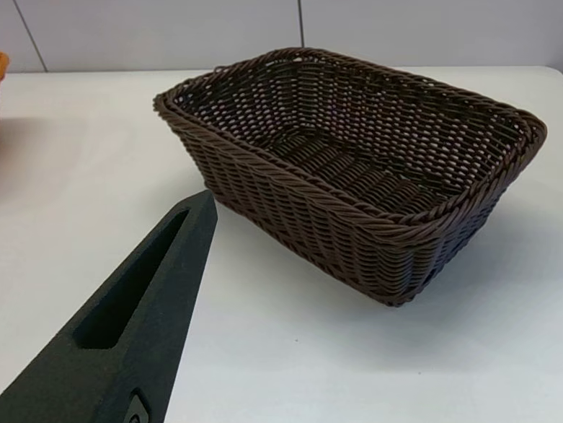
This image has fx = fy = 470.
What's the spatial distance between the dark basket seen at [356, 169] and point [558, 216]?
It's about 19.6 centimeters.

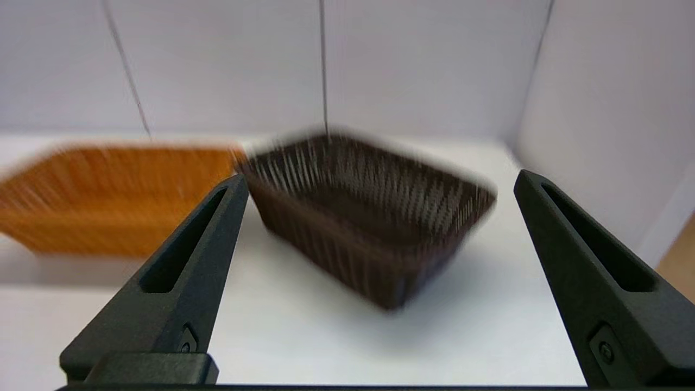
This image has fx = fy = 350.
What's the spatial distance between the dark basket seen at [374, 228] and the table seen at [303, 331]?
It's about 18.3 centimeters.

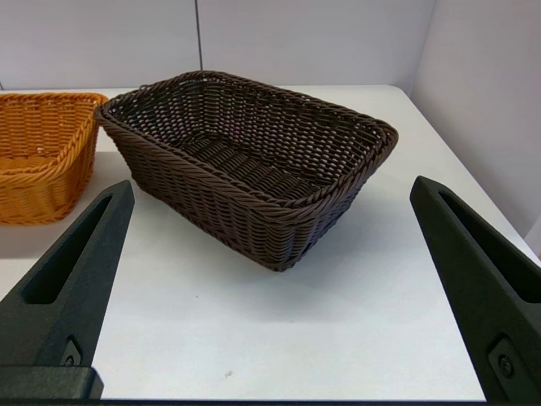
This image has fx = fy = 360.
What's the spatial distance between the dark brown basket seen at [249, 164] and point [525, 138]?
It's about 32.5 centimeters.

